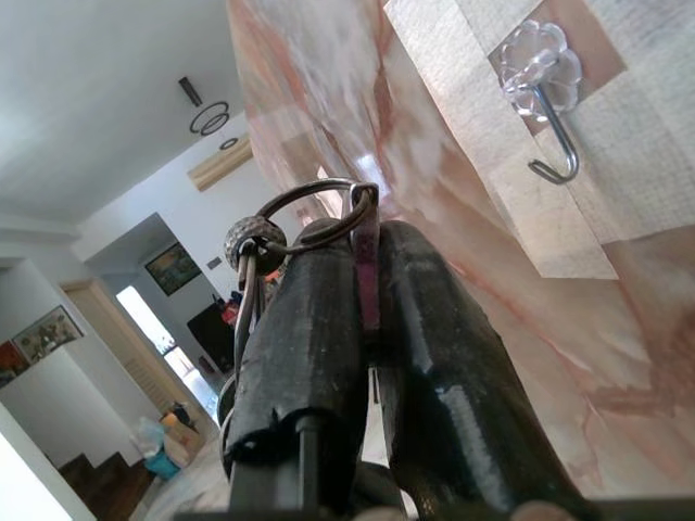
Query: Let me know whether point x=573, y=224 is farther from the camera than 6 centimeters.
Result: Yep.
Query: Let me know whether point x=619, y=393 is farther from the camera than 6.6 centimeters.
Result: Yep.
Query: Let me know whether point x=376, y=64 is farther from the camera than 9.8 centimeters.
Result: Yep.
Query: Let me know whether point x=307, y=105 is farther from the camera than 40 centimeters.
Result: Nope.
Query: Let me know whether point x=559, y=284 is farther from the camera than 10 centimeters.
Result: Yep.
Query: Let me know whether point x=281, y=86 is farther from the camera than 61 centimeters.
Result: Nope.
